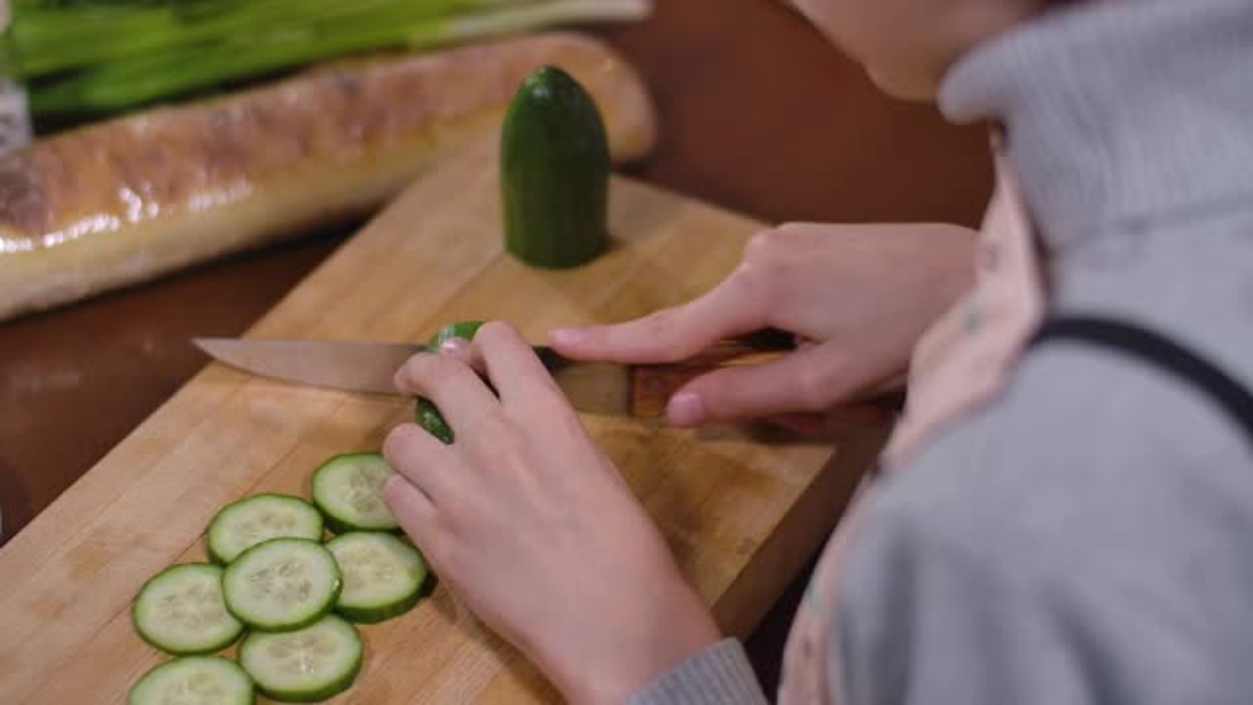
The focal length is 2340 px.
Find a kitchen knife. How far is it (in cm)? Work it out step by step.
Position in the image: (570, 373)
Opposite edges: (200, 343), (788, 349)
Apparent size = √((788 - 200)² + (349 - 343)²) = 588 px
Physical size ≈ 24.0 cm
Depth = focal length · physical size / apparent size = 2340 · 24.0 / 588 = 95.5 cm
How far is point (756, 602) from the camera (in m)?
0.930
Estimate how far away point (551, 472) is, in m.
0.860
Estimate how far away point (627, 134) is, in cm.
113.0
